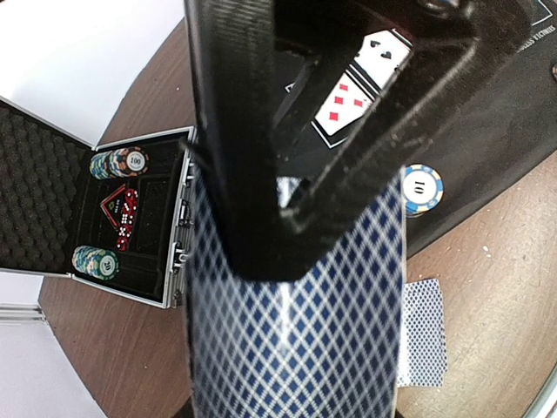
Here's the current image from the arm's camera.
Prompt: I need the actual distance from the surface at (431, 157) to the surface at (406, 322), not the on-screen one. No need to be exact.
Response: That's roughly 15 centimetres.

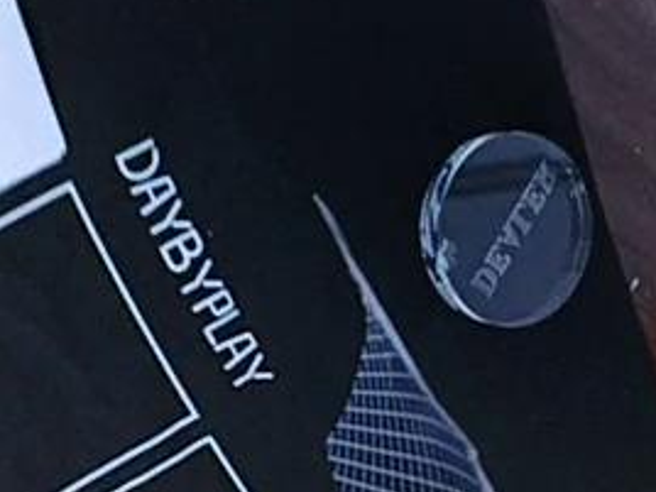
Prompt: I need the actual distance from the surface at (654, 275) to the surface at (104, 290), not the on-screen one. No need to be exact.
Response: That's roughly 20 centimetres.

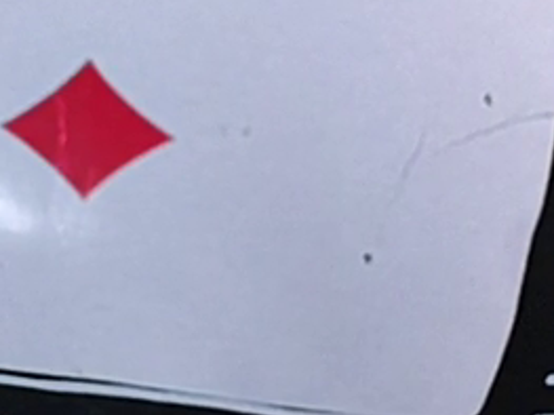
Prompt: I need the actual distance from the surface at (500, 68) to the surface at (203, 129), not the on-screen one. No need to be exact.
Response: That's roughly 3 centimetres.

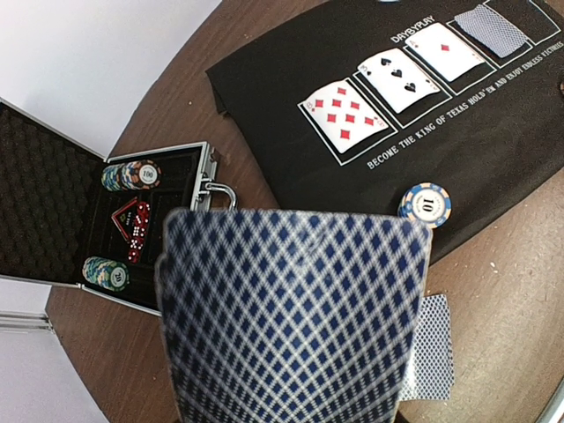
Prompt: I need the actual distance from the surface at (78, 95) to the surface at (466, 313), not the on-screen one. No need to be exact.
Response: That's roughly 59 centimetres.

